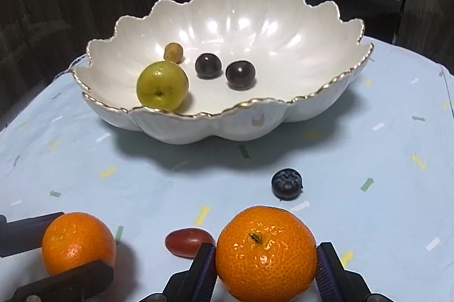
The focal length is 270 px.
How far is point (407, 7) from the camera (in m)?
0.397
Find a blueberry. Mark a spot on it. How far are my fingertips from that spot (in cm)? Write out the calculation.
Where the fingertips would meet: pixel (268, 250), depth ≈ 12.9 cm
Blueberry: pixel (286, 184), depth ≈ 17.9 cm
Forward = object depth - fingertip depth = 17.9 - 12.9 = 5.0 cm
Right of the fingertips ≈ 1.2 cm
Down from the fingertips ≈ -3.1 cm
Distance = √(forward² + right² + down²) = √(5.0² + 1.2² + (-3.1)²) = 6.0 cm
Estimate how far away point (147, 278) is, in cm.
14.7
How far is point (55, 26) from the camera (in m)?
0.386
